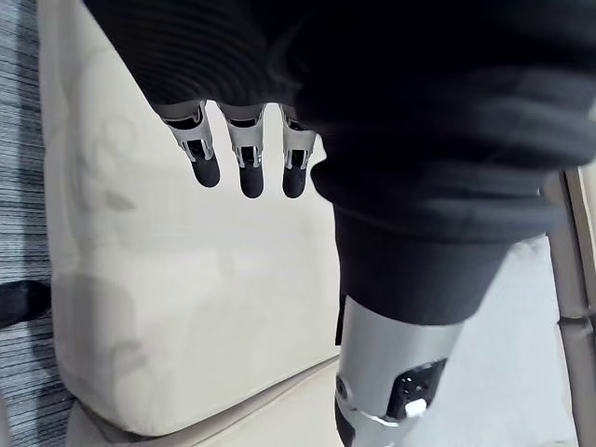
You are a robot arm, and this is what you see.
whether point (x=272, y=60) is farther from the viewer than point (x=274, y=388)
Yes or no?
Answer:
No
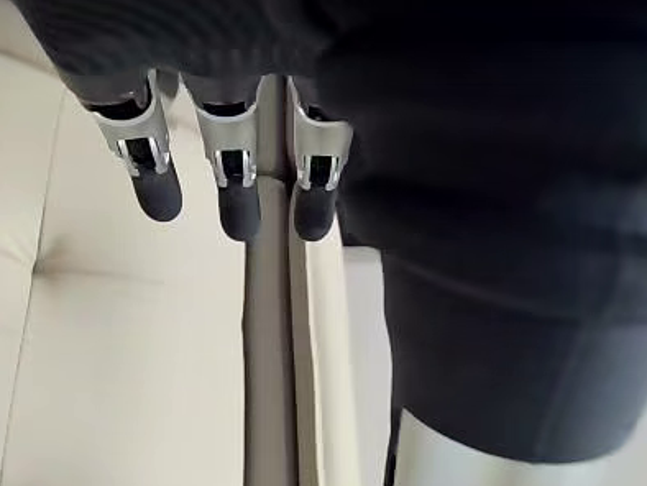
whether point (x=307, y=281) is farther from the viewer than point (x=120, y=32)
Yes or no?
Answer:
Yes
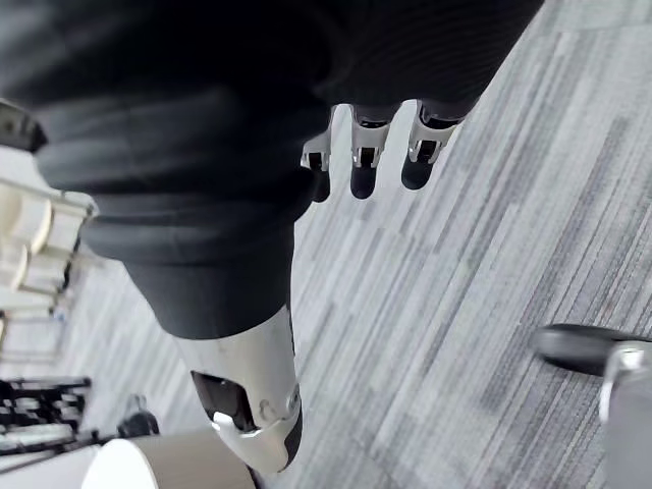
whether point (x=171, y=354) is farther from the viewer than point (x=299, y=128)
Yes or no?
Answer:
Yes
